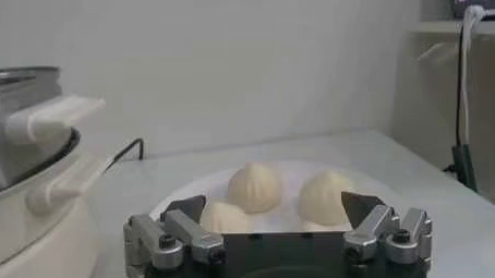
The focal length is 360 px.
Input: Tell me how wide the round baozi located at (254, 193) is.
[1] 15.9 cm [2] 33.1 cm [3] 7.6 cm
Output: 3
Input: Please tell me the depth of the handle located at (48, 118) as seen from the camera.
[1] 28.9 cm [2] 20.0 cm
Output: 1
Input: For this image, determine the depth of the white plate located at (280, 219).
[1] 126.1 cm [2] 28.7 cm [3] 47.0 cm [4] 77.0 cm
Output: 3
